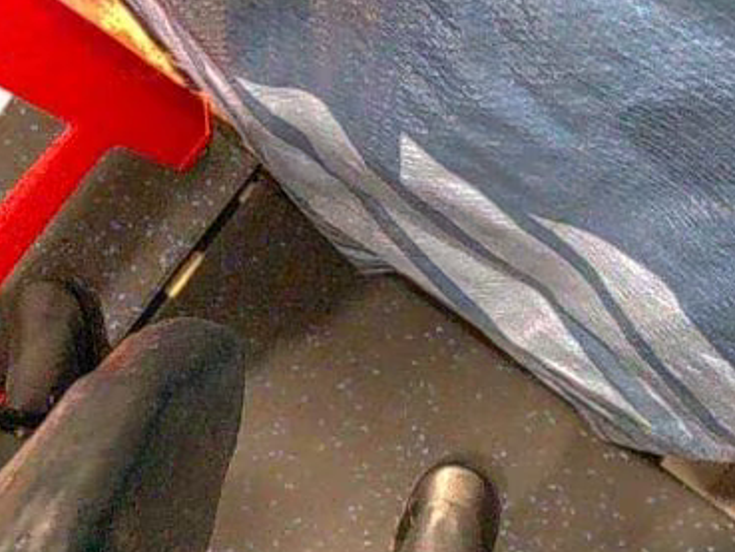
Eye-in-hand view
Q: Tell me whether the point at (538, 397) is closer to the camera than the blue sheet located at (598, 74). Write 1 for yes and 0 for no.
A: 0
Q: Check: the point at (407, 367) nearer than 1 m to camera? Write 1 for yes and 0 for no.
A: 1
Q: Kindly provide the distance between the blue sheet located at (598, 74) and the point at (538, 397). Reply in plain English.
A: Around 0.474 m.
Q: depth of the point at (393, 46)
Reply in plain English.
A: About 0.221 m.
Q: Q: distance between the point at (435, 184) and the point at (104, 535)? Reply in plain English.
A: About 0.230 m.
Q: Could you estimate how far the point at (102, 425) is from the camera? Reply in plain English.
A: Estimated at 0.070 m.
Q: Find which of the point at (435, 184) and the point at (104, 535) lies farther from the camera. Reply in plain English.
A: The point at (435, 184) is farther.
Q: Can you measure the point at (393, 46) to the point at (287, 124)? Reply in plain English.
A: Straight line: 0.119 m.
